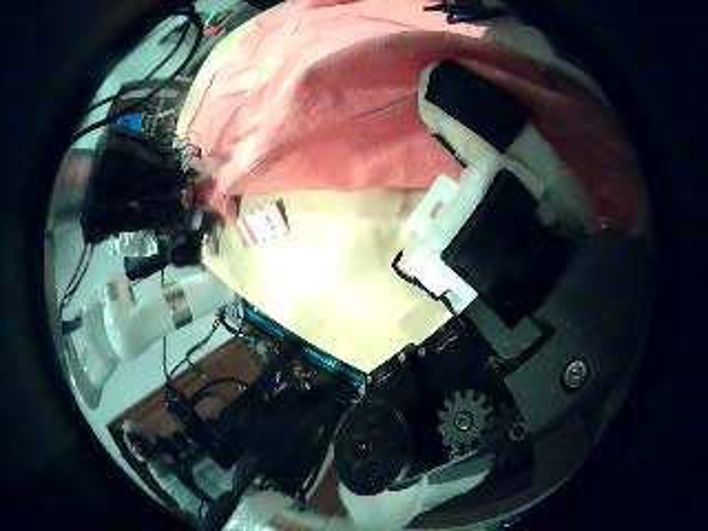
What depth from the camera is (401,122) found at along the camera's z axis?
0.105m

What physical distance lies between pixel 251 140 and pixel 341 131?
0.130 metres

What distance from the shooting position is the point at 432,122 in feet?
0.338

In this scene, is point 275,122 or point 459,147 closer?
point 459,147

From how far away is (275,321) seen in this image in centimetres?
32.8

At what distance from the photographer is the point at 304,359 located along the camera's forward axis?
324 millimetres

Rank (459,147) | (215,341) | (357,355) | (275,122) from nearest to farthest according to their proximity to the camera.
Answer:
(459,147) → (275,122) → (357,355) → (215,341)

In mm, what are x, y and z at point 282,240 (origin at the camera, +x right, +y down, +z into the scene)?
(-80, -25, 194)

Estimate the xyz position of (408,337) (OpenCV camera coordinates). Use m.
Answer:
(0.064, 0.082, 0.163)

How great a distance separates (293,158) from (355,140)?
71 mm

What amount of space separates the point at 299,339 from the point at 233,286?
0.165 metres

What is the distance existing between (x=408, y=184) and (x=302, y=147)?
114mm

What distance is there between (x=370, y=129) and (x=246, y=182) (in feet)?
0.553

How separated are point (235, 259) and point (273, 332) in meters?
0.196

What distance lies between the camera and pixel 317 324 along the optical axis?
20.8cm

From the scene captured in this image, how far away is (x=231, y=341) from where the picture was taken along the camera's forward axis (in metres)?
1.262

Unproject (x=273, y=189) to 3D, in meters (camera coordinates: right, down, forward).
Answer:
(-0.087, -0.084, 0.175)

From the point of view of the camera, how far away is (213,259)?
282mm

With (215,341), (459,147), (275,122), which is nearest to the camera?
(459,147)

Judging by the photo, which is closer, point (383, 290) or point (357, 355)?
point (383, 290)

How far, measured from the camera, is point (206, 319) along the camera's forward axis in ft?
4.497

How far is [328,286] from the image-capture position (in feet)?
0.605

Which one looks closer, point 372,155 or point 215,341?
point 372,155
